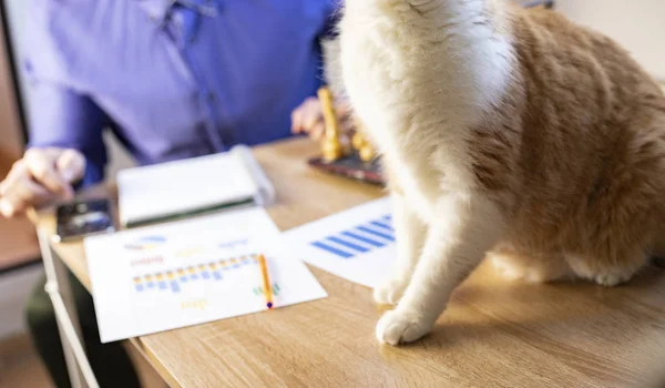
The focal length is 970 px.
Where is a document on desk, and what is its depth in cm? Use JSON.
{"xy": [191, 274], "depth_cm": 101.8}
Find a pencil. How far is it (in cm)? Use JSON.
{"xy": [266, 281], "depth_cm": 97.6}
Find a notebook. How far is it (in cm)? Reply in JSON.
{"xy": [192, 187], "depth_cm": 119.9}
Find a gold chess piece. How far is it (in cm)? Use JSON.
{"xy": [330, 128], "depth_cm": 128.5}
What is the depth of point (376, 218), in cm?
111.7
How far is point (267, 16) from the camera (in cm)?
148.7
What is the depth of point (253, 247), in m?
1.059
